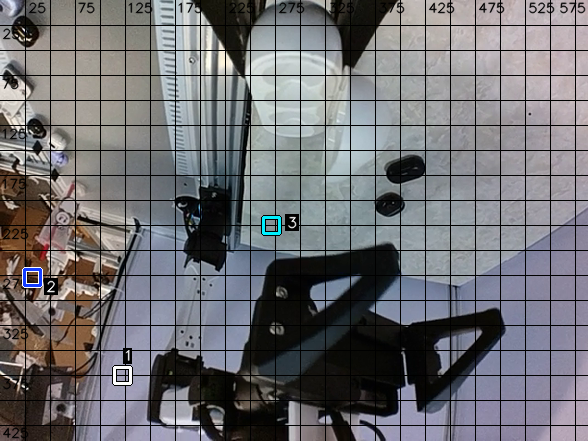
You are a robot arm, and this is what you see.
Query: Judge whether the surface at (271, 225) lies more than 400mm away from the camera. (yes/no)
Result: yes
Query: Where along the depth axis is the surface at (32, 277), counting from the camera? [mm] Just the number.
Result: 2863
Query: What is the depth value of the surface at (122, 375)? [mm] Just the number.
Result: 667
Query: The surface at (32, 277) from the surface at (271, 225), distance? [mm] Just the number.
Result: 3888
